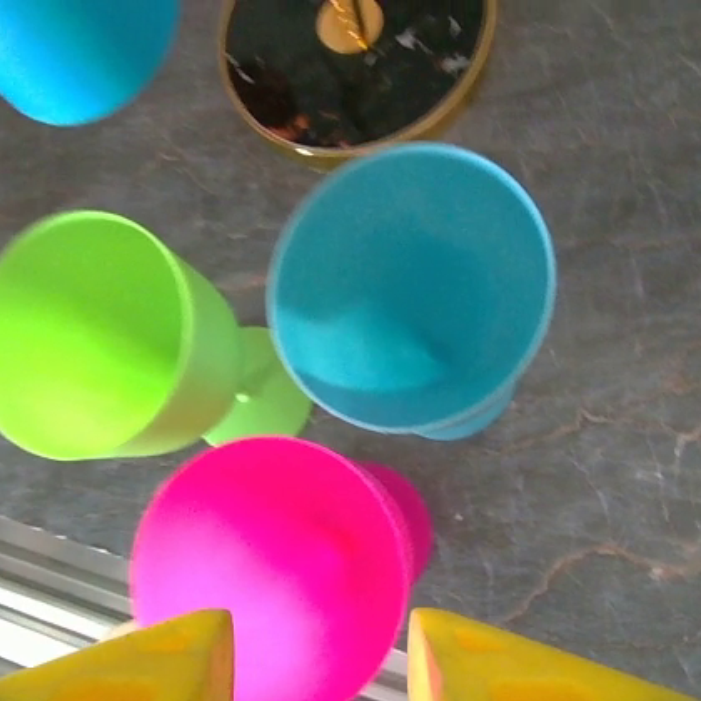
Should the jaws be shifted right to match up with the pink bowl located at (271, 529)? nope
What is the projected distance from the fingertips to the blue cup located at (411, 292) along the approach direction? about 19.0 cm
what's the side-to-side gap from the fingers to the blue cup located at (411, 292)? 3.7 cm right
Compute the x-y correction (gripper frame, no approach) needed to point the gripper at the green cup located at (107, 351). 9.2 cm left; 3.3 cm down
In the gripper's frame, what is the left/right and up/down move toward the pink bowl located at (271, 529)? 1.5 cm left; 4.9 cm down
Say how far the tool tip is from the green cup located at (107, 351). about 21.5 cm
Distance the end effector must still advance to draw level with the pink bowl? about 8.9 cm
